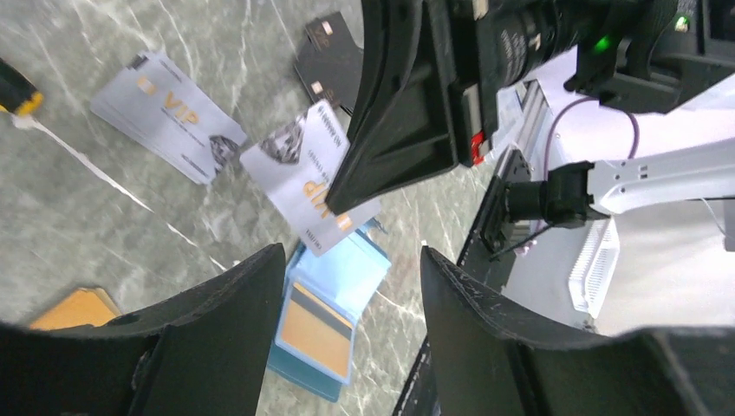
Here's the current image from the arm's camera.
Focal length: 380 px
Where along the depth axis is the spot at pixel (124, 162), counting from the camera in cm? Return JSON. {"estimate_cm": 25}
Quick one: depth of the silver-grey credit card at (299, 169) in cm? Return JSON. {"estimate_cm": 20}
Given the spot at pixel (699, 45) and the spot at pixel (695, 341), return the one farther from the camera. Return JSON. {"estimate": "spot at pixel (699, 45)"}
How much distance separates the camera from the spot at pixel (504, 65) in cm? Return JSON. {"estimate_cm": 20}
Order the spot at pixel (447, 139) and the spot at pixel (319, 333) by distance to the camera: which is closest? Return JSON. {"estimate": "spot at pixel (447, 139)"}
